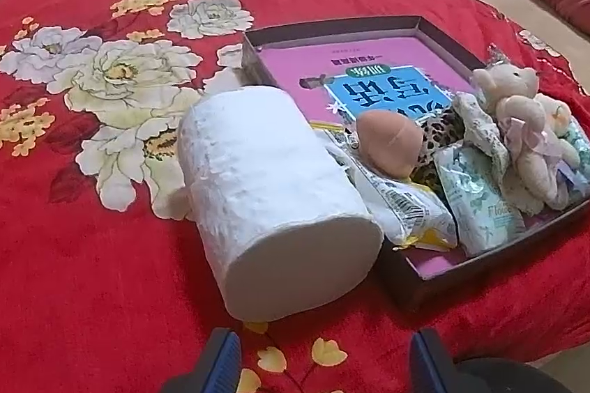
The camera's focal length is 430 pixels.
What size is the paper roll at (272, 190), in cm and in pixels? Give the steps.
True size ≈ 14.3 cm
Opposite edges: (233, 91), (318, 306)
Size in pixels = √((318 − 233)² + (306 − 91)²) = 231 px
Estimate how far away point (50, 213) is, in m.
0.271
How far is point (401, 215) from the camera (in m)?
0.237
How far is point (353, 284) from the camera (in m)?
0.259
